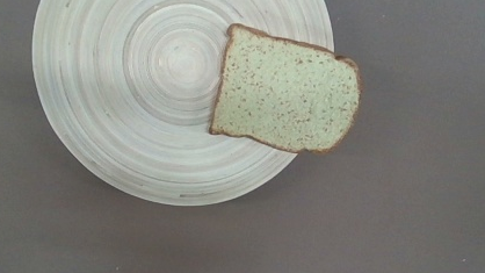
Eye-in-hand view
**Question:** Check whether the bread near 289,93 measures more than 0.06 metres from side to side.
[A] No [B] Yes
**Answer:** B

